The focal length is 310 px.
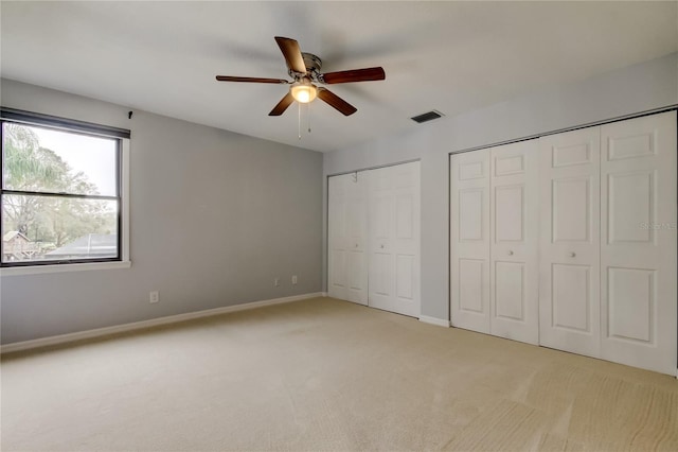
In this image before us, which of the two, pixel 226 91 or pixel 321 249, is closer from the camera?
pixel 226 91

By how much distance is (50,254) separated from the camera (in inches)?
122

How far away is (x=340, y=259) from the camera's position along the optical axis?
5168 millimetres

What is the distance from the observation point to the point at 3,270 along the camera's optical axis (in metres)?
2.82

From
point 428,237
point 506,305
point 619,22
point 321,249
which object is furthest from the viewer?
point 321,249

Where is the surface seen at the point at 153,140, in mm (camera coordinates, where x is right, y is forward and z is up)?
(-2218, 3668, 1017)

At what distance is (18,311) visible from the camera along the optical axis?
289 cm

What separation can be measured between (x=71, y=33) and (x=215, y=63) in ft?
3.14

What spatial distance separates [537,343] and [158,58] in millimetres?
4325

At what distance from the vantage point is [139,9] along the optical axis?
1947mm

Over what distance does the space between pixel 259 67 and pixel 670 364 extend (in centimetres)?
409

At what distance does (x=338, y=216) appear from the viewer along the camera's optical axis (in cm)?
523

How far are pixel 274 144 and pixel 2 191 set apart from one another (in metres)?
3.03

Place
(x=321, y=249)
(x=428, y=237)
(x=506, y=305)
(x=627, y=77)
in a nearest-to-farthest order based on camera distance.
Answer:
1. (x=627, y=77)
2. (x=506, y=305)
3. (x=428, y=237)
4. (x=321, y=249)

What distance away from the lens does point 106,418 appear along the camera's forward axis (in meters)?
1.85

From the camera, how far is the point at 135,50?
239 centimetres

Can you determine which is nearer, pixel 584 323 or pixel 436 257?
pixel 584 323

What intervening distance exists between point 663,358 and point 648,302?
43 centimetres

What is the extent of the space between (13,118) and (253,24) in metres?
2.61

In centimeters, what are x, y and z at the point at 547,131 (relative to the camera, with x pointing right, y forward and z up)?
(204, 301, 93)

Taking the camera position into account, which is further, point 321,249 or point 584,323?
point 321,249

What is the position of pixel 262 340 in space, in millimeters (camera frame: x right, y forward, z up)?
(-799, 3199, -1185)

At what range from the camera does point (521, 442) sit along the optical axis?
166cm
